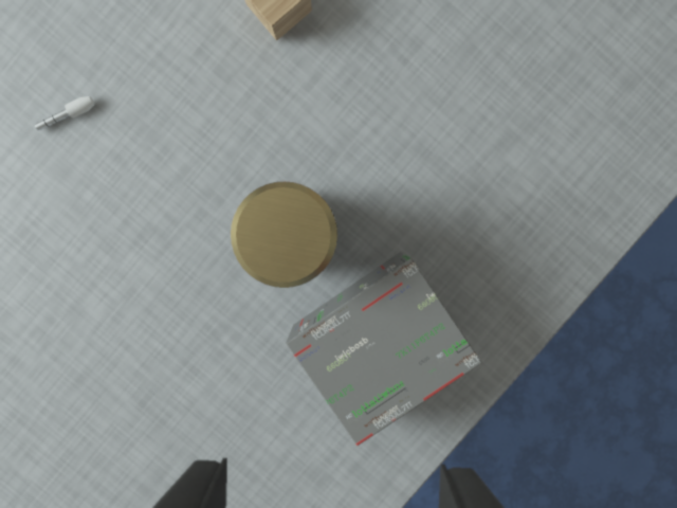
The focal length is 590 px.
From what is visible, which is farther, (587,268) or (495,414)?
(495,414)

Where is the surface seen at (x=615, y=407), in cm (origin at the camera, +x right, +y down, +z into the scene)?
(66.5, 37.0, 142.1)

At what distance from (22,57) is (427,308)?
1.236 ft

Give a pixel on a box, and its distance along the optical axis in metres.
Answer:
(381,347), 0.414 metres

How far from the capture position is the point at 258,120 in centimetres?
47.8

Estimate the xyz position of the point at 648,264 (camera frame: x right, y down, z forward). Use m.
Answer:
(0.735, 0.024, 1.399)

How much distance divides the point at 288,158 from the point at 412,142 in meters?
0.101

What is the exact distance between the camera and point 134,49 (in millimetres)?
474

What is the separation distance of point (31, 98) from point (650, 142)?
502 mm

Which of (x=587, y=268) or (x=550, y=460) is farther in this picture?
(x=550, y=460)

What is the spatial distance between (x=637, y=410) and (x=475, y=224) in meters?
1.186

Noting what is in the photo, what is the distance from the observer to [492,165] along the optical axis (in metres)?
0.481

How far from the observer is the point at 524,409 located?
142.0 cm

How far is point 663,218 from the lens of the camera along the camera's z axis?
139.3 cm

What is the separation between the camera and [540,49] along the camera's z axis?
0.475 meters

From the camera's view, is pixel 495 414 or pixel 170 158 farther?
pixel 495 414

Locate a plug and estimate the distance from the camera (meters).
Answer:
(69, 111), 0.466 meters

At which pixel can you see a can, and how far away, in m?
[284, 234], 0.362 m

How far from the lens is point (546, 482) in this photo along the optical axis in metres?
1.432

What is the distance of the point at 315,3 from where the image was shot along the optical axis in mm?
472
